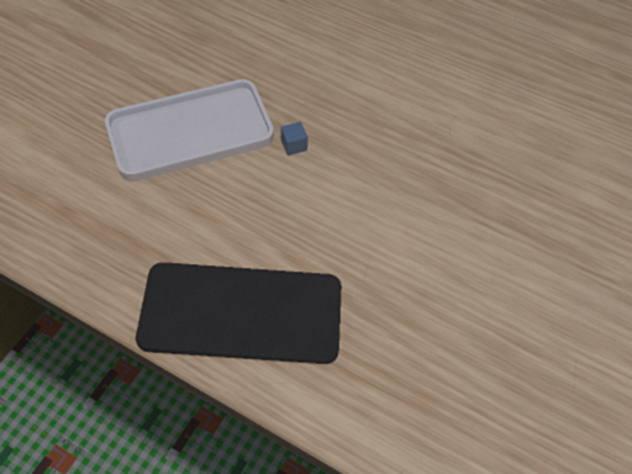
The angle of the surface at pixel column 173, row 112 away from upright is 90°.
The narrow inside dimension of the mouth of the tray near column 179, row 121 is 7.1 cm.
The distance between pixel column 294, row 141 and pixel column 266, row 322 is 17.5 cm.
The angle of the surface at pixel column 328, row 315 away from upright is 90°.
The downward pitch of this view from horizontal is 60°.
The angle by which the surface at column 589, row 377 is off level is 0°.
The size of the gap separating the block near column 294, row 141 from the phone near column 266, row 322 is 12.3 cm.
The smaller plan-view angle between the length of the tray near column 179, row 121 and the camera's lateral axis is 21°.
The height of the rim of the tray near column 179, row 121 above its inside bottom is 0.8 cm.
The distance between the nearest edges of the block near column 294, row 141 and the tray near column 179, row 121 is 0.7 cm.
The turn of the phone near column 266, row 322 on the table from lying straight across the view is 3°.
